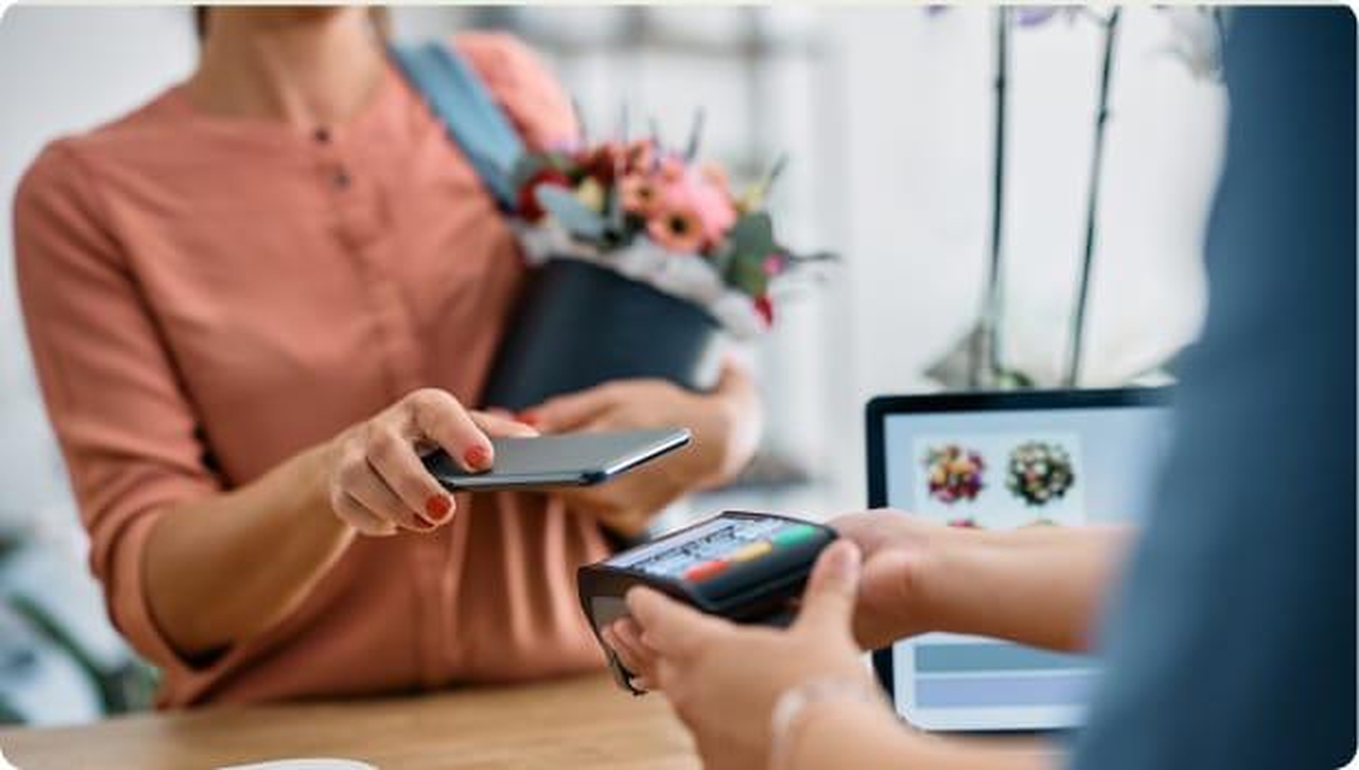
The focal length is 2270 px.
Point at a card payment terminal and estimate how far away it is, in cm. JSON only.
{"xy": [711, 571], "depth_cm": 116.3}
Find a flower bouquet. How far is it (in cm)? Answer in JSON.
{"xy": [632, 268], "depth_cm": 159.9}
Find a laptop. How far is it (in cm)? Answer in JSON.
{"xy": [1009, 494], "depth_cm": 142.6}
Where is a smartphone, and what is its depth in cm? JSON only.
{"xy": [560, 459], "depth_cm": 128.0}
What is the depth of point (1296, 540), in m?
0.945
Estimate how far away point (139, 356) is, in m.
1.578
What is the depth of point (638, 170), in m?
1.630
